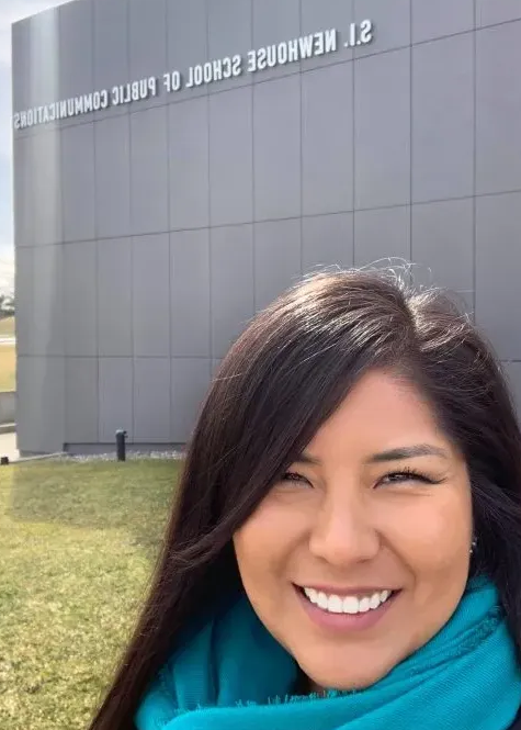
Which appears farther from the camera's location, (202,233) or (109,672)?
(202,233)

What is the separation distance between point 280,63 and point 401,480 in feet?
39.9

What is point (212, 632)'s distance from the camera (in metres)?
1.52

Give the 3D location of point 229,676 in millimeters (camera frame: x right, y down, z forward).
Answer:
(-56, 573, 1421)

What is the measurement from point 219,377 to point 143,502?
7.62 m

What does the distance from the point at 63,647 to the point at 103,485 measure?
18.9 feet

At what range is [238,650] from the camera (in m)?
1.47

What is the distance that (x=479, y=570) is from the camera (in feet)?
4.30

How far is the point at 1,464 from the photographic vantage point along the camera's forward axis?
13.0m

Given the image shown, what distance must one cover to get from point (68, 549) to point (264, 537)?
5.87 m

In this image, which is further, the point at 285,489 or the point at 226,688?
the point at 226,688

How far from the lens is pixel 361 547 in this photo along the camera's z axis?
42.7 inches

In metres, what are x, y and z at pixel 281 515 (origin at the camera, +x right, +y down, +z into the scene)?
(0.03, 0.23, 1.17)

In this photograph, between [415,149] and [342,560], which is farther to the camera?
[415,149]

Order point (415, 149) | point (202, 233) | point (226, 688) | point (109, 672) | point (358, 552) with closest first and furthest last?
point (358, 552)
point (226, 688)
point (109, 672)
point (415, 149)
point (202, 233)

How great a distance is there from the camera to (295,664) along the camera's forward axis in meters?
1.52

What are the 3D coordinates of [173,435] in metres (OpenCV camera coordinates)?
(-1.54, 1.25, 13.68)

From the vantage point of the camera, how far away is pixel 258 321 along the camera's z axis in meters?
1.31

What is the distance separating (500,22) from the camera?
33.6ft

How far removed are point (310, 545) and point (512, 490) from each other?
0.41 metres

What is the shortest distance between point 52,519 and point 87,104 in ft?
30.0

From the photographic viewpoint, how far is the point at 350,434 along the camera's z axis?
1128mm

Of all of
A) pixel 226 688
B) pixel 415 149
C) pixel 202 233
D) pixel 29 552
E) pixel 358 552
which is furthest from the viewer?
pixel 202 233
